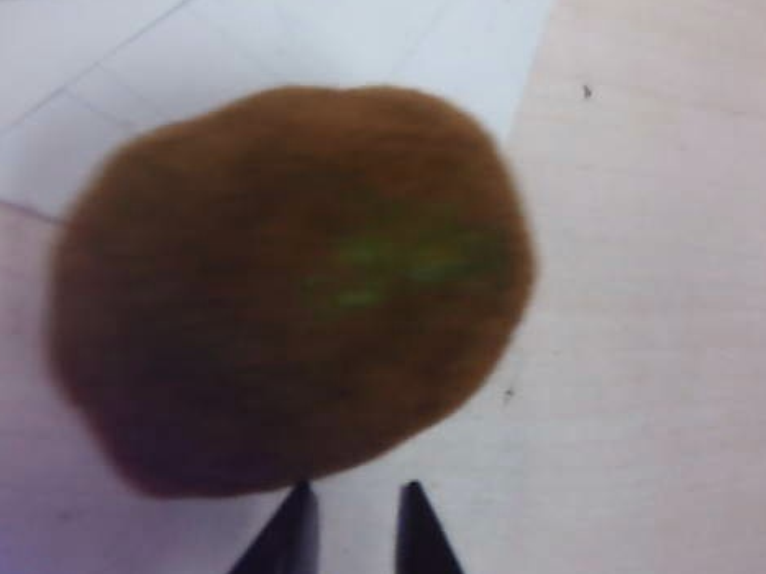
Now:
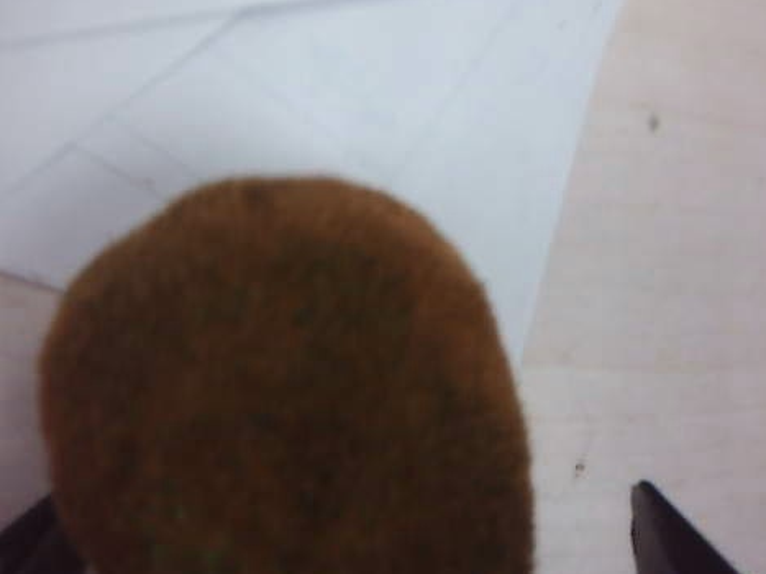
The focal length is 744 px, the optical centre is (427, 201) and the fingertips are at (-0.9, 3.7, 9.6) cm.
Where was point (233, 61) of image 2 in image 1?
[207, 20]
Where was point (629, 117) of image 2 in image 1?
[564, 86]
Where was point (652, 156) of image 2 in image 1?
[584, 122]
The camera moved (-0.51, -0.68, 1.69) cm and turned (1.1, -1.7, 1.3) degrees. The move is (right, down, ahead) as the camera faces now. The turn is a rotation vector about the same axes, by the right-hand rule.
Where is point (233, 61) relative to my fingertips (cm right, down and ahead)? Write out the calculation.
In image 1: (207, 20)
Lens distortion: small
Corrected for the turn = (207, 20) rotated by (-1.1, 1.7, -1.3) degrees = (228, 41)
Disparity in y = 41 - 61 = -20 px
Pixels from centre = 41 - 201 = -160 px
Depth = (focal length × move down - pixels from centre × move ahead) / disparity = (744 × (-0.68) - (-160) × 1.69) / (-20) = (-505.92 - (-270.4)) / (-20) = -235.52 / (-20) = 11.8 cm
Right of the camera = (x - centre x) × depth / focal length = (233 - 427) × 11.8 / 744 = -3.1 cm
Down from the camera = (y - centre y) × depth / focal length = (61 - 201) × 11.8 / 744 = -2.2 cm
From the fingertips = (right, down, depth) - fingertips = (-3.1, -2.2, 11.8) - (-0.9, 3.7, 9.6) = (-2.2, -5.9, 2.2) cm
Would the fingertips close on that exact spot? no
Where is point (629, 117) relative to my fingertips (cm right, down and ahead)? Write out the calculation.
In image 1: (564, 86)
Lens distortion: small
Corrected for the turn = (564, 86) rotated by (-1.1, 1.7, -1.3) degrees = (584, 97)
Disparity in x = 584 - 629 = -45 px
Pixels from centre = 584 - 427 = 157 px
Depth = (focal length × move right - pixels from centre × move ahead) / disparity = (744 × (-0.51) - 157 × 1.69) / (-45) = (-379.44 - 265.33) / (-45) = -644.77 / (-45) = 14.3 cm
Right of the camera = (x - centre x) × depth / focal length = (629 - 427) × 14.3 / 744 = 3.9 cm
Down from the camera = (y - centre y) × depth / focal length = (117 - 201) × 14.3 / 744 = -1.6 cm
From the fingertips = (right, down, depth) - fingertips = (3.9, -1.6, 14.3) - (-0.9, 3.7, 9.6) = (4.8, -5.3, 4.7) cm
Would the fingertips close on that exact spot? no
